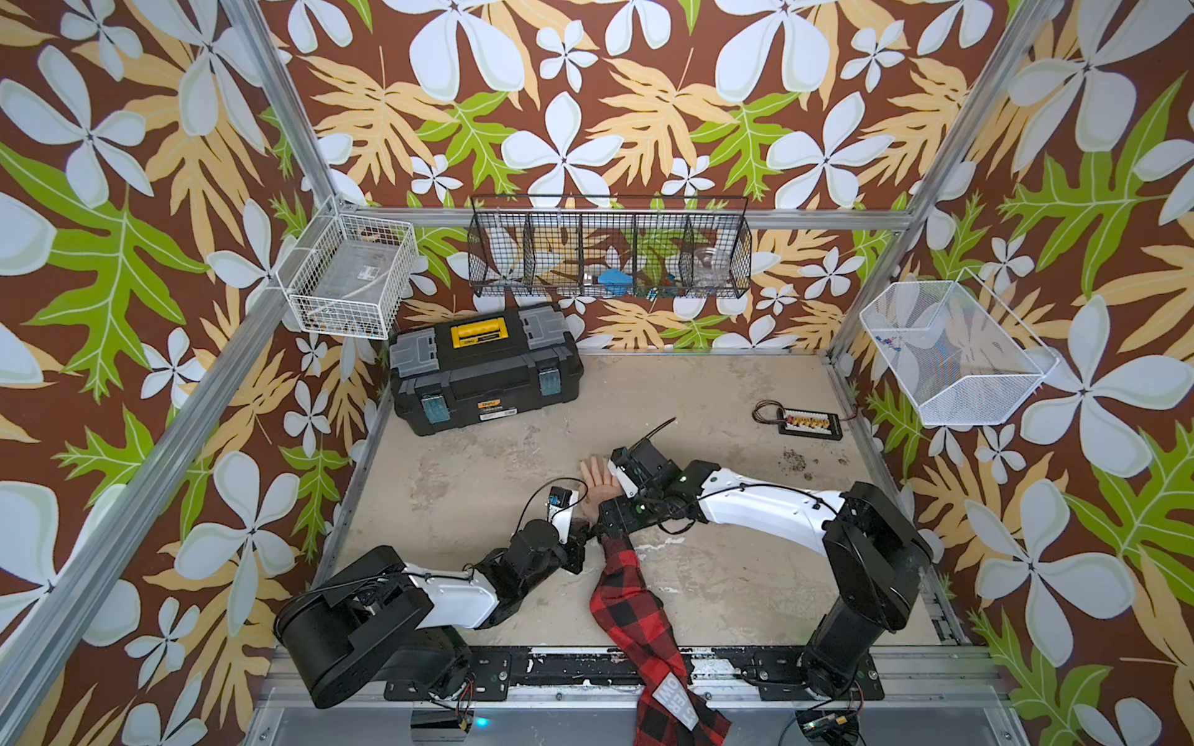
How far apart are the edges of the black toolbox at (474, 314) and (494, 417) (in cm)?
24.3
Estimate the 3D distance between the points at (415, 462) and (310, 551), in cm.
25.5
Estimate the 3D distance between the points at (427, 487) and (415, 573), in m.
0.493
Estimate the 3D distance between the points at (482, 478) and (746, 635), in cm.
60.2
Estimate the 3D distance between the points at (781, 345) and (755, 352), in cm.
7.3
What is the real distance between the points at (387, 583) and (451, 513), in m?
0.455
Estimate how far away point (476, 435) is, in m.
1.067
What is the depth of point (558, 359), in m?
0.991
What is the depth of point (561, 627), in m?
0.815
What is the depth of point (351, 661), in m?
0.422
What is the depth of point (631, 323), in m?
1.205
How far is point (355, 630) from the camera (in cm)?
43.9
